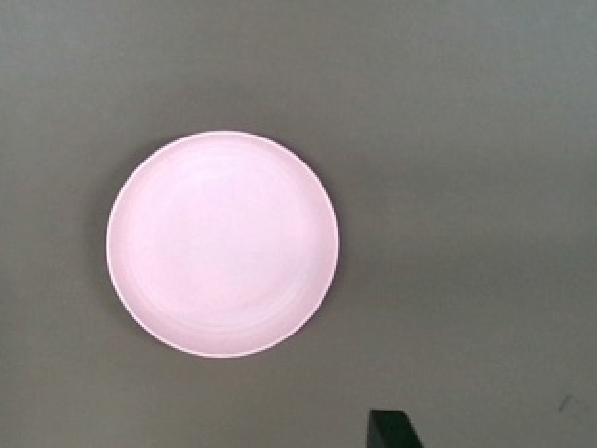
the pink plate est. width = 20.0 centimeters
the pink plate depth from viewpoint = 66.2 centimeters
